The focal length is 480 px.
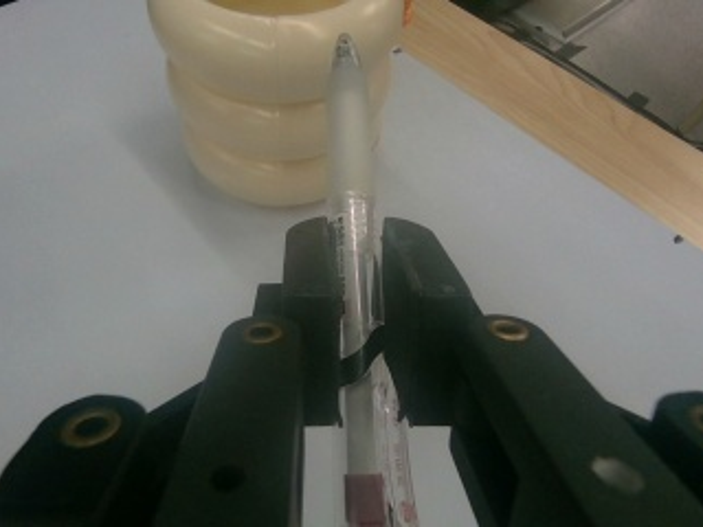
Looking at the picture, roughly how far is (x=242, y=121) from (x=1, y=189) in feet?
0.478

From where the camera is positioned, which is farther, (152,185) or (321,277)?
(152,185)

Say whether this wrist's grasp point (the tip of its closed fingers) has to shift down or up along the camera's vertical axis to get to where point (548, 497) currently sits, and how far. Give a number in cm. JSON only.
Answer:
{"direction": "down", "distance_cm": 1.9}

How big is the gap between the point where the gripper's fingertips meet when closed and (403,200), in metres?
0.150

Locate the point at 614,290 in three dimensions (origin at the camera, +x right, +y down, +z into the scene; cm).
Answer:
(12.6, 1.3, 23.6)

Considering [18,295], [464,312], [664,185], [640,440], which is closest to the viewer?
[640,440]

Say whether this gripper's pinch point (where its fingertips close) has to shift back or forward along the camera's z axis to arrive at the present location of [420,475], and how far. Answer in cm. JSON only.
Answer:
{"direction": "forward", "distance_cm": 7.3}

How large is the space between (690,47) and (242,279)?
1.963 metres

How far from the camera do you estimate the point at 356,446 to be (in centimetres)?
8.4

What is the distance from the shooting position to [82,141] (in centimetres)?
25.8

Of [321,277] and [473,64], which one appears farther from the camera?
[473,64]

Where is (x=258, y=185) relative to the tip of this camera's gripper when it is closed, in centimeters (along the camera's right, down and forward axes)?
(-4.6, -4.3, 11.0)

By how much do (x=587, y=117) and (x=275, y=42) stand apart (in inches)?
10.07

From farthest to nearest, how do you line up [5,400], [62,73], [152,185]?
[62,73]
[152,185]
[5,400]

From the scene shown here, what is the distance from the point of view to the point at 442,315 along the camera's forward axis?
7.9 cm

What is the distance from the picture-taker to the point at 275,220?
0.242 m

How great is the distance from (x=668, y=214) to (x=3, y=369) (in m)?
0.361

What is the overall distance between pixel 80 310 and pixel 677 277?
0.936ft

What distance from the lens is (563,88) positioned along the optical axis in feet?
1.153

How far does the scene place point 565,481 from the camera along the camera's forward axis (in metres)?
0.050

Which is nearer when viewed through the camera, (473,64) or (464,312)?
(464,312)

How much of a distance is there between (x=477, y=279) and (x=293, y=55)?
0.432ft

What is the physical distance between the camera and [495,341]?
72mm

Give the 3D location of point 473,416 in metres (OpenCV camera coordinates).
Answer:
(0.019, 0.023, 0.074)

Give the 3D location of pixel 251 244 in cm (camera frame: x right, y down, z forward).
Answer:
(-4.9, -0.9, 23.3)

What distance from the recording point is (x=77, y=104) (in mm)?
272

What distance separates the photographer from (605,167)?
0.314 m
